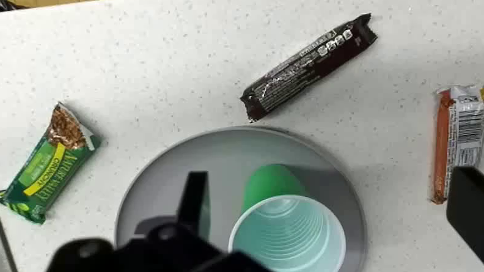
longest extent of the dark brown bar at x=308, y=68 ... 0.133 metres
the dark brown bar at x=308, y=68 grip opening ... 0.031 metres
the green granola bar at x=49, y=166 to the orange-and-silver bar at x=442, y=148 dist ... 0.383 metres
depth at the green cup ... 0.390 metres
